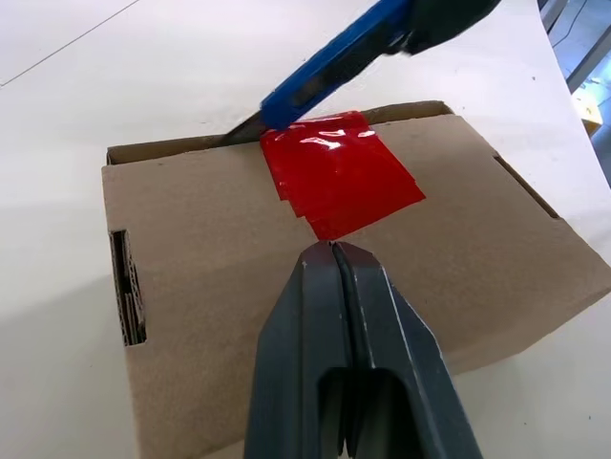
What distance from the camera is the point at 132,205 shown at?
0.12m

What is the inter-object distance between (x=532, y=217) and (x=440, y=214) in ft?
0.11

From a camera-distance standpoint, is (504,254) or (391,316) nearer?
(391,316)

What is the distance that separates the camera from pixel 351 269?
7.5 centimetres

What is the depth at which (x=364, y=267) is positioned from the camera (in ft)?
0.25

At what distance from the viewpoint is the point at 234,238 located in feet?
0.36

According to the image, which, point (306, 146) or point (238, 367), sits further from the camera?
point (306, 146)

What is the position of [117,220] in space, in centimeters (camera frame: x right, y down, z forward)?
(-5.6, -0.3, 11.1)

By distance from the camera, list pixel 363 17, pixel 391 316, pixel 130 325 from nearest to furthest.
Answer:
pixel 391 316
pixel 130 325
pixel 363 17

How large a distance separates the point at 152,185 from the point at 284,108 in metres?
0.05

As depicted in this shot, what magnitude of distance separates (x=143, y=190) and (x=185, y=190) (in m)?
0.01

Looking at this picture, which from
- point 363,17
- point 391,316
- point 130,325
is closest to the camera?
point 391,316

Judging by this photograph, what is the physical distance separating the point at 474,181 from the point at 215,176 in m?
0.10

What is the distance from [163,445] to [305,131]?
0.12m

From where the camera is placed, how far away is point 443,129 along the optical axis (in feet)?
0.52

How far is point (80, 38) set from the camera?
0.984 feet

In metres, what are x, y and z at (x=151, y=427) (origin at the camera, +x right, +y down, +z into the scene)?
(-0.031, 0.040, 0.075)

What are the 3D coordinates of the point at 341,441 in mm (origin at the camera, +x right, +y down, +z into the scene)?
(6, 36, 63)

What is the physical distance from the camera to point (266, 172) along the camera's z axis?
132mm

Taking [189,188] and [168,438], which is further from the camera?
[189,188]

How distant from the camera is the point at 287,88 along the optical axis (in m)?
0.13

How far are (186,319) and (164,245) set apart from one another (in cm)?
2.6

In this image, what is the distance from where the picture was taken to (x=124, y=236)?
0.11m
